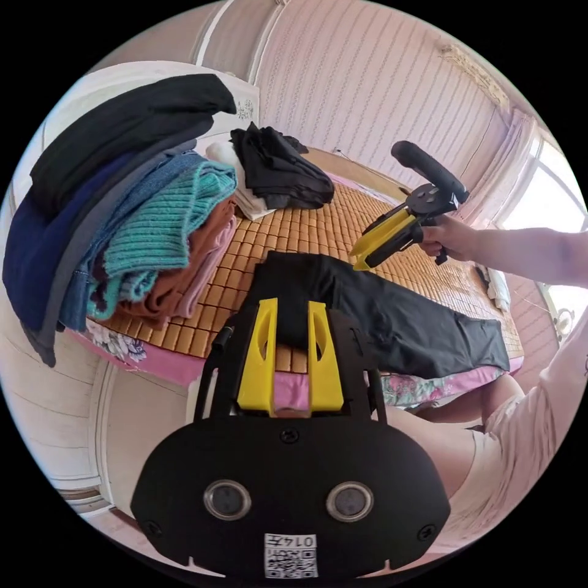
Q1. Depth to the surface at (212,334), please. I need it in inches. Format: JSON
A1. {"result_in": 9.8}

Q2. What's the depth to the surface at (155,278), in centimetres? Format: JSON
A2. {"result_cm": 16.1}

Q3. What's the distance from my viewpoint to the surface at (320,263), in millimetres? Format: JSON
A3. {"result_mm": 326}

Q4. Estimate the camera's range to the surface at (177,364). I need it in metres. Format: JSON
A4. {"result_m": 0.219}

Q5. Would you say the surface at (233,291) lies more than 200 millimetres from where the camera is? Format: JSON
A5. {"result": true}

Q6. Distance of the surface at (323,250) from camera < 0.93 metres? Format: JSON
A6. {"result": true}

